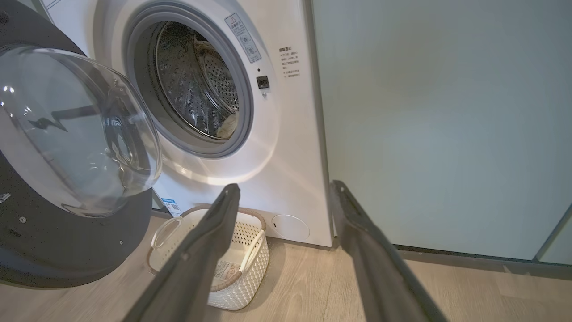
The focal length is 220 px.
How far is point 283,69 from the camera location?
35.1 centimetres

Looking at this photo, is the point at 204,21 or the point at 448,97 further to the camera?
the point at 204,21

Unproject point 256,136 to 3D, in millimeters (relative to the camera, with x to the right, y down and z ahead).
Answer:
(-61, -55, 474)

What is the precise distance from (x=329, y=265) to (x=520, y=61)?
548mm

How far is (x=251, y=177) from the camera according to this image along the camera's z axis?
531 mm

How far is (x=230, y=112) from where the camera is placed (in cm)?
74.8

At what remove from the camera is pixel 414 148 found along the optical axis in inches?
14.18

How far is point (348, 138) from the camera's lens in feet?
1.268

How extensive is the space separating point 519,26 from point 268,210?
55.7cm

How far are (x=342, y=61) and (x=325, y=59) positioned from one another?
0.081ft

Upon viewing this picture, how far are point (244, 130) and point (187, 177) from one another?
0.267m

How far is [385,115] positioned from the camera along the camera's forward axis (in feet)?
1.128

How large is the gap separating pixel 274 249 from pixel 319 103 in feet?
1.531

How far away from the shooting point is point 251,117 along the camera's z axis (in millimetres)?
451

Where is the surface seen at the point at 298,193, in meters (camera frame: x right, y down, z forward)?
(0.032, 0.075, 0.507)

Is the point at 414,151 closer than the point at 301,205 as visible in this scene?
Yes

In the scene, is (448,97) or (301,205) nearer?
(448,97)

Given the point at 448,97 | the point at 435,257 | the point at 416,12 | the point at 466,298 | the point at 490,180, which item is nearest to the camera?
the point at 416,12

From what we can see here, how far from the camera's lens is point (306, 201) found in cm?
51.2

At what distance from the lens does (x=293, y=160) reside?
0.454 meters

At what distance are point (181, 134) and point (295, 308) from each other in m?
0.517

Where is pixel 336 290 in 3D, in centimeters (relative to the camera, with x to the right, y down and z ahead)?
(12.6, 31.1, 52.0)

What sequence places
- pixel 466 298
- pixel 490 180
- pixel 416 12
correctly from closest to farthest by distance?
pixel 416 12 < pixel 490 180 < pixel 466 298
